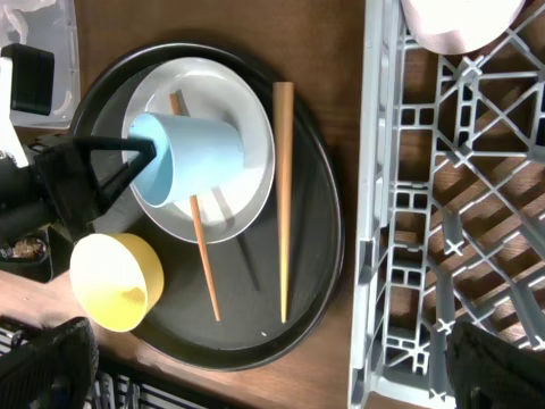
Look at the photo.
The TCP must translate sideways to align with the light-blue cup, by 0.06 metres to the left.
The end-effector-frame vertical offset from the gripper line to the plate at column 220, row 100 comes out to 0.01 metres up.
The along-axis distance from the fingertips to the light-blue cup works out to 0.23 metres.
